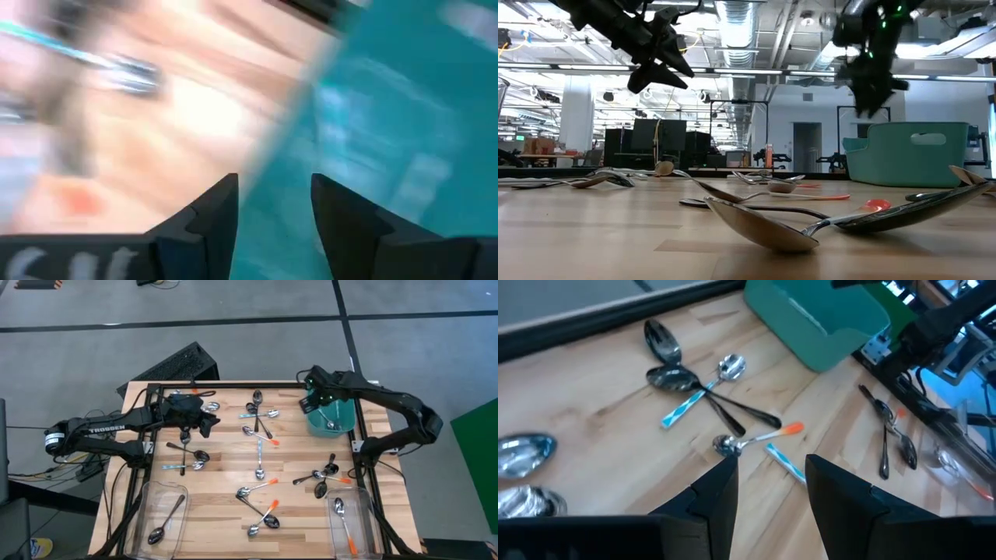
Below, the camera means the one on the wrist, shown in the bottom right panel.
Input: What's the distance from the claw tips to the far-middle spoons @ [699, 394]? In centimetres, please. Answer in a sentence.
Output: The gap from the gripper tips to the far-middle spoons @ [699, 394] is around 25.1 cm.
